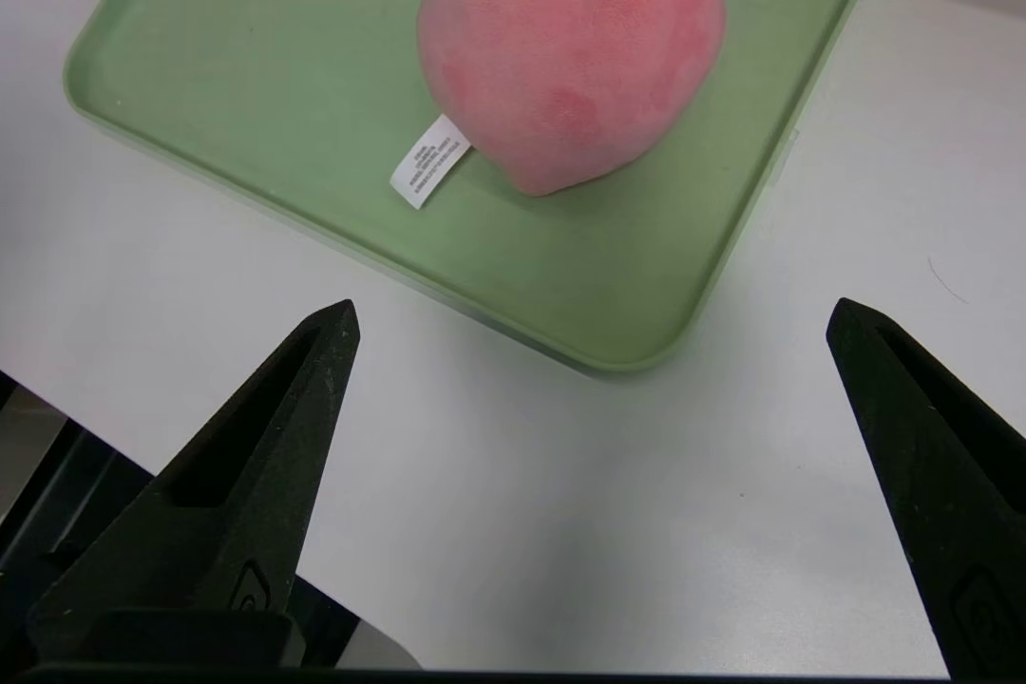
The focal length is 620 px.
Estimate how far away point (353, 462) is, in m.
0.285
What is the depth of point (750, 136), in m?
0.280
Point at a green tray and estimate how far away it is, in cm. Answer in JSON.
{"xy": [258, 124], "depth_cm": 32.8}
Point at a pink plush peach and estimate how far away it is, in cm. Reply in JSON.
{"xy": [572, 75], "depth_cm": 22.4}
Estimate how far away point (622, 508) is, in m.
0.259
